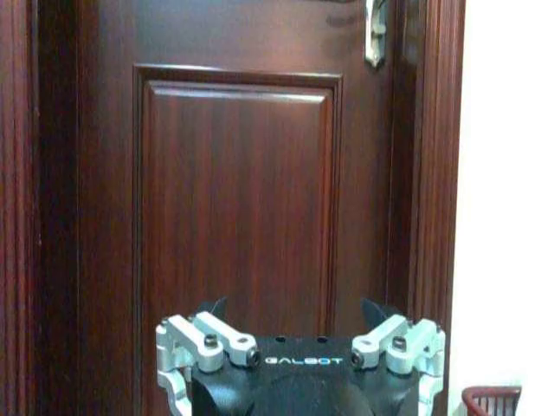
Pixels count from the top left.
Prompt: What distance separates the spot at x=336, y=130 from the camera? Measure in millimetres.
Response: 602mm

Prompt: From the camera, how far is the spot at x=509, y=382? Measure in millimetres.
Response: 532mm

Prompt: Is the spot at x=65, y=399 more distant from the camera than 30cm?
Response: yes

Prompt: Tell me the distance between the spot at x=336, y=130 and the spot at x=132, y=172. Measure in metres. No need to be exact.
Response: 0.43m

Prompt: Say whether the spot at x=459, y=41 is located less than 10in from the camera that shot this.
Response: no

